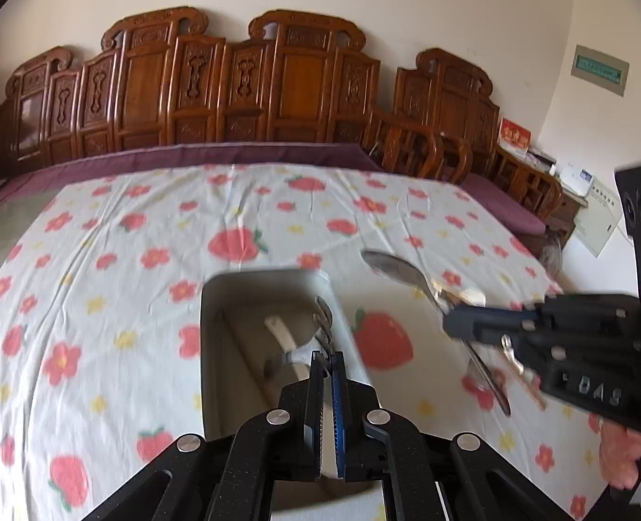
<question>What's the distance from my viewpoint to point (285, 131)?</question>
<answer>1167 millimeters</answer>
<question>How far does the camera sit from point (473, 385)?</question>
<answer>259 millimeters</answer>
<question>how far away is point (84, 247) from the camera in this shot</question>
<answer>330 millimeters</answer>
